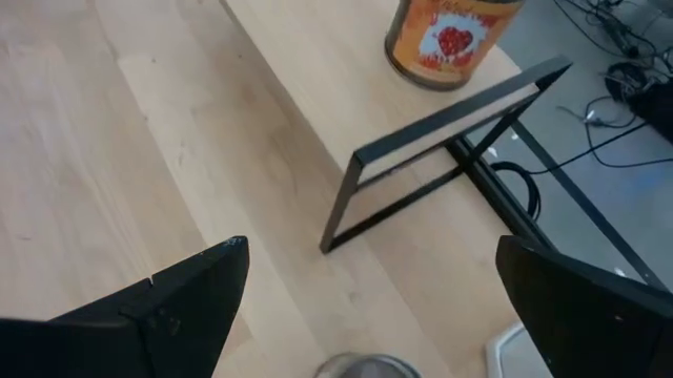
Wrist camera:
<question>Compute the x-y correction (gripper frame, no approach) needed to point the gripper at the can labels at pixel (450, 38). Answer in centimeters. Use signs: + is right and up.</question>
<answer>[6.3, 7.2]</answer>
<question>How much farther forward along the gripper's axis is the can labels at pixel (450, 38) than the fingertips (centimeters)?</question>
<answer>14.8</answer>
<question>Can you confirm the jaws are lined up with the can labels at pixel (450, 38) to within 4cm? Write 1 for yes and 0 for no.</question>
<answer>0</answer>
